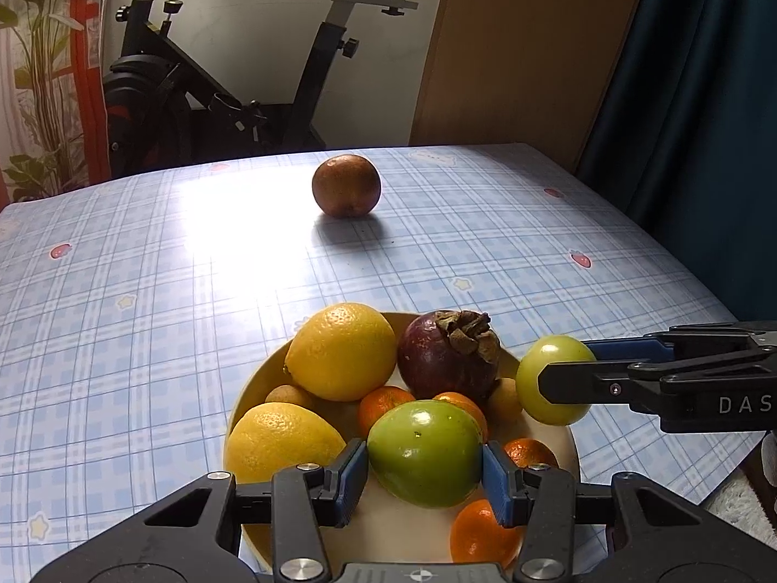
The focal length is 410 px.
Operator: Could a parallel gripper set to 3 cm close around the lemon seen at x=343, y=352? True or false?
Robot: False.
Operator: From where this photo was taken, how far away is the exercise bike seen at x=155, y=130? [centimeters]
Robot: 86 cm.
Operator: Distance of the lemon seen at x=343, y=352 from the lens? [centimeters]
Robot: 22 cm.
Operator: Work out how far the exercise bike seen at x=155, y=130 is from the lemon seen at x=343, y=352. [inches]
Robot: 46 in.
